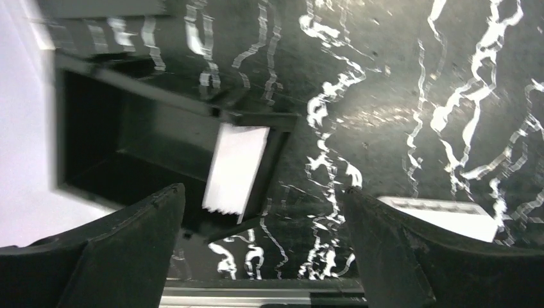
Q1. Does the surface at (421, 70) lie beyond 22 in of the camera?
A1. no

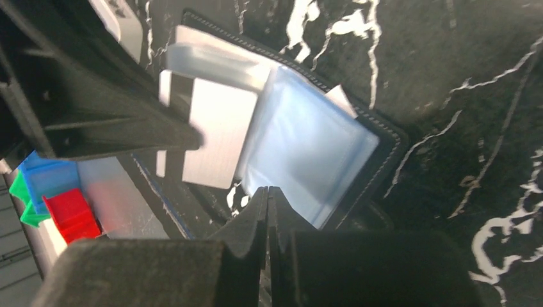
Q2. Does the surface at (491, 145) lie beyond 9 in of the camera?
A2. no

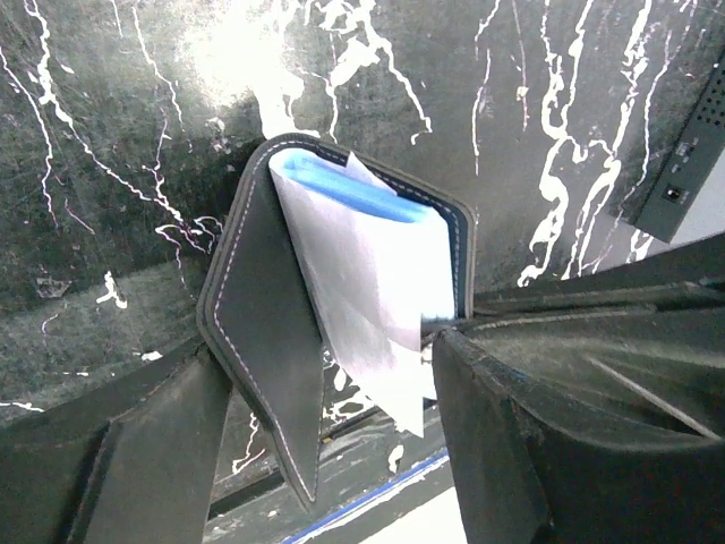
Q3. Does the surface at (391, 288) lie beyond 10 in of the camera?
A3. no

